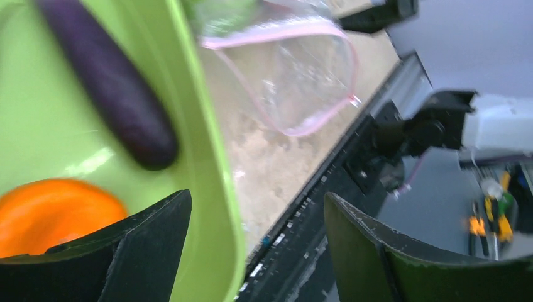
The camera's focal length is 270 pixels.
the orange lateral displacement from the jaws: Left: 0.14 meters.
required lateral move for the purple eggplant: Left.
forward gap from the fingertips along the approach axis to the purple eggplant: 0.10 meters.
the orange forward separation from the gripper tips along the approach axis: 0.01 meters.
